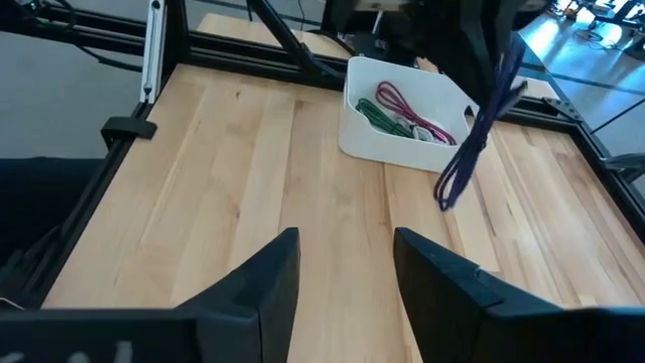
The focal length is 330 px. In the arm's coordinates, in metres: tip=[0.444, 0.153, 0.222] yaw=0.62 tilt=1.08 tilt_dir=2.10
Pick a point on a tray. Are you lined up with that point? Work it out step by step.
Tray: pixel (368, 136)
Spot straight below the gripper: below the picture
Gap right in the picture ~ 0.083 m
Gap up in the picture ~ 0.274 m
Picture right, in the arm's axes = (cos(yaw), sin(yaw)) = (cos(0.62), sin(0.62)) = (0.814, 0.581)
Picture up, in the arm's axes = (-sin(yaw), cos(yaw)) = (-0.581, 0.814)
Move = gap right * picture right + gap up * picture up = 0.083 * (0.814, 0.581) + 0.274 * (-0.581, 0.814) = (-0.092, 0.271) m
Target = tip + move = (0.444, 0.153) + (-0.092, 0.271) = (0.352, 0.424) m
Distance to move = sqrt((-0.092)**2 + 0.271**2) = 0.286 m
Lined up (within 0.02 m)? 0.286 >= 0.02, so no
